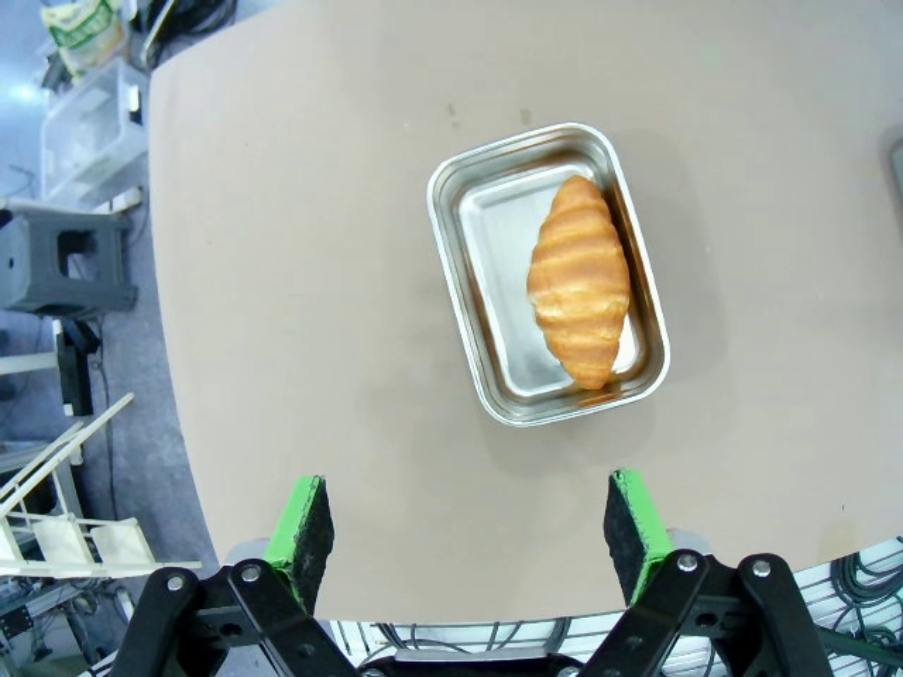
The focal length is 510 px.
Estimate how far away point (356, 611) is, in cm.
43.4
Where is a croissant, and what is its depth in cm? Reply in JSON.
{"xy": [579, 281], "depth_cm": 32.2}
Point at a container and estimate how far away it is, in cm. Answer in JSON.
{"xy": [92, 133], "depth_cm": 150.1}
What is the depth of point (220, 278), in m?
0.437
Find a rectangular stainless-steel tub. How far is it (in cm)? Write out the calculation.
Pixel: (490, 193)
Edge pixels: (511, 137), (586, 412)
Apparent size = sqrt((586 - 511)^2 + (412 - 137)^2) = 285 px
True size ≈ 19.0 cm
Distance from the camera = focal length * true size / apparent size = 510 * 19.0 / 285 = 34.0 cm
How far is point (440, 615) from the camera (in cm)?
41.4
